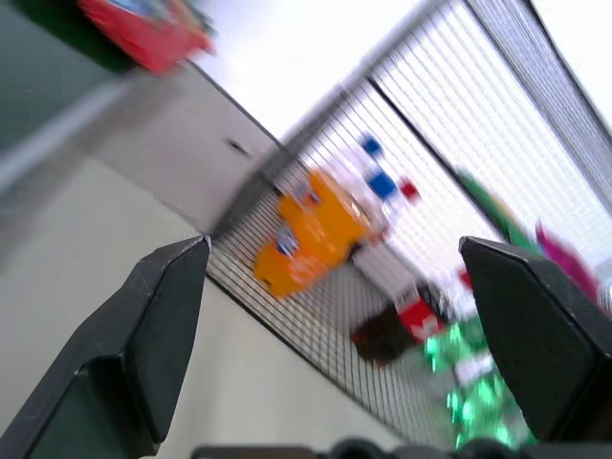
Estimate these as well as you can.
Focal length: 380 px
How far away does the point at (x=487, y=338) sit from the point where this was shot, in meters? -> ~0.091m
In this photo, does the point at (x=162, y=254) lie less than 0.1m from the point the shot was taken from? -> yep
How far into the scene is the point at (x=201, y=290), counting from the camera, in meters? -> ~0.100m
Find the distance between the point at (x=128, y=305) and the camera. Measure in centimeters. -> ~6.6cm
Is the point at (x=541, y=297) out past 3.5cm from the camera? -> yep
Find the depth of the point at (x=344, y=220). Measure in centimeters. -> ~32.2cm
